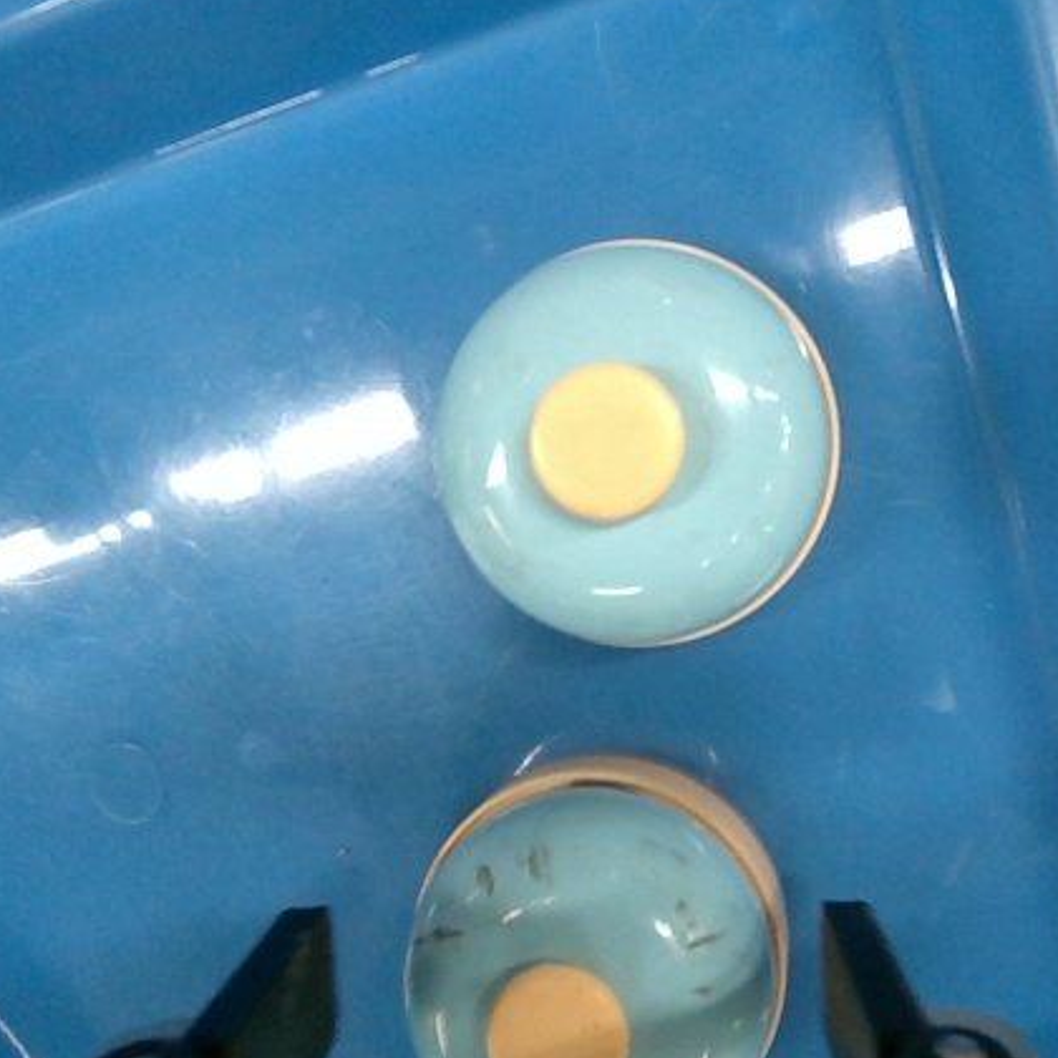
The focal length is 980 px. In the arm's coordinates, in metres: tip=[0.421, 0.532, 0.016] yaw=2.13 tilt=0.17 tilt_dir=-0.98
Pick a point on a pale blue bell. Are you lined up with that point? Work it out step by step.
Pale blue bell: pixel (598, 966)
Going straight down, the gripper lands at: (576, 933)
Gap right in the image ≈ 0.008 m
Gap up in the image ≈ 0.007 m, after correcting for the viewing angle (in raw pixels, the point is below the landing spot)
Image right, in the arm's axes = (cos(yaw), sin(yaw)) = (cos(2.13), sin(2.13)) = (-0.531, 0.848)
Image up, in the arm's axes = (-sin(yaw), cos(yaw)) = (-0.848, -0.531)
Move = gap right * image right + gap up * image up = 0.008 * (-0.531, 0.848) + 0.007 * (-0.848, -0.531) = (-0.010, 0.003) m
New position = tip + move = (0.421, 0.532) + (-0.010, 0.003) = (0.411, 0.535) m
Length of the move = sqrt((-0.010)^2 + 0.003^2) = 0.010 m
Lined up (within 0.02 m)? 0.010 < 0.02, so yes
